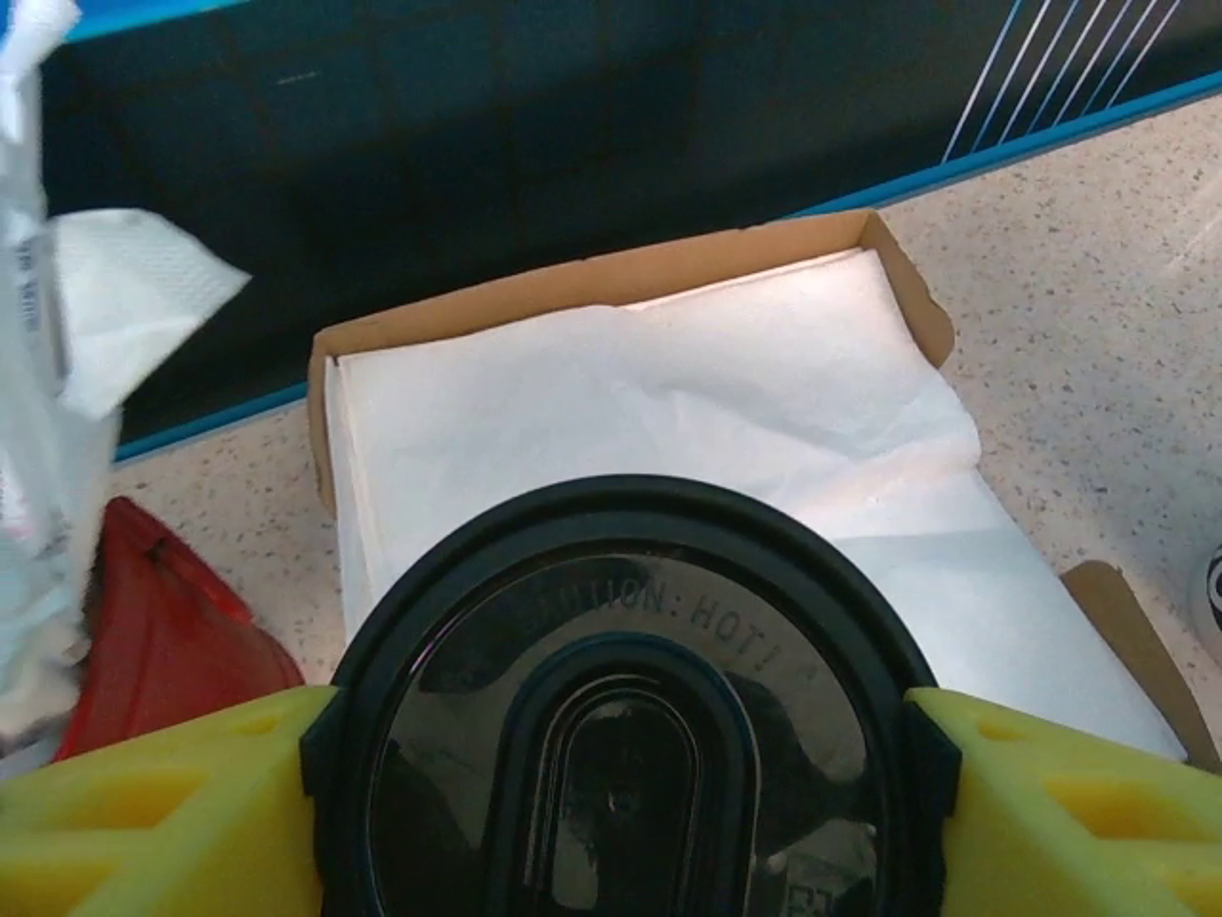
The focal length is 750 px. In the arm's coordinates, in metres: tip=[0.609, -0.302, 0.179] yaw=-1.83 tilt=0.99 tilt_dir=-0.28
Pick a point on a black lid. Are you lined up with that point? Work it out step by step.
Black lid: at (621, 652)
Going straight down, the gripper lands at: (621, 730)
Error right in the image ≈ 0.000 m
Error up in the image ≈ 0.008 m
Image right, in the arm's axes = (cos(yaw), sin(yaw)) = (cos(-1.83), sin(-1.83)) = (-0.256, -0.967)
Image up, in the arm's axes = (-sin(yaw), cos(yaw)) = (0.967, -0.256)
Move = error right × image right + error up × image up = 0.000 × (-0.256, -0.967) + 0.008 × (0.967, -0.256) = (0.008, -0.002) m
New position = tip + move = (0.609, -0.302) + (0.008, -0.002) = (0.617, -0.304) m
Distance to move = √(0.008² + (-0.002)²) = 0.008 m
Lined up (within 0.02 m)? 0.008 < 0.02, so yes
